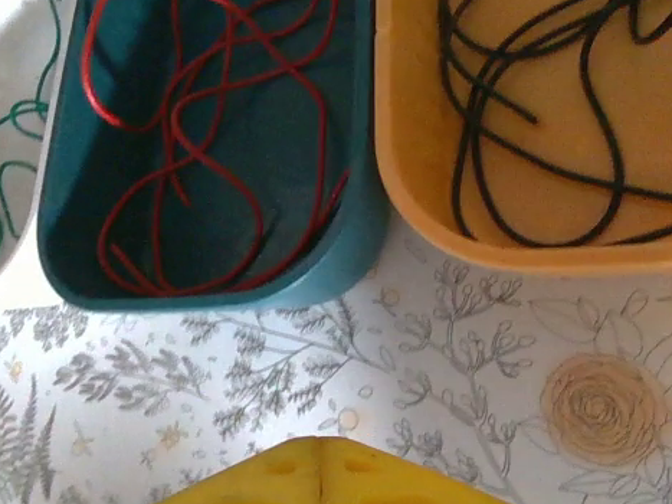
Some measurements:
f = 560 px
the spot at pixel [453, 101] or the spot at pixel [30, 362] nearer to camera The spot at pixel [453, 101] is the nearer one.
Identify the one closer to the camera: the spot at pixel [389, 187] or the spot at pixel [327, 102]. I'd say the spot at pixel [389, 187].
